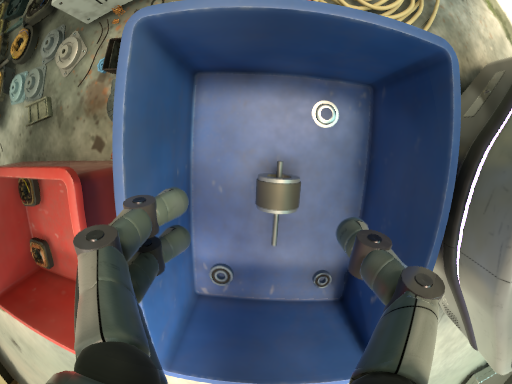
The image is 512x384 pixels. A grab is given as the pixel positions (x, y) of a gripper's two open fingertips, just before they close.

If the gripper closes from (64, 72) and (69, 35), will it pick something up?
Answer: Yes

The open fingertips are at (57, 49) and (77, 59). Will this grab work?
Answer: Yes

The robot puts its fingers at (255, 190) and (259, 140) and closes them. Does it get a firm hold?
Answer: No

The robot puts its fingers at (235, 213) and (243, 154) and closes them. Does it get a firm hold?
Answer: No

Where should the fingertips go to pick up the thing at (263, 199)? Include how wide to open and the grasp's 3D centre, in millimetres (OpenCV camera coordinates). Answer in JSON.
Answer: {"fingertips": [[275, 215], [279, 167]], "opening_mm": 66, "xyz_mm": [29, 0, 320]}

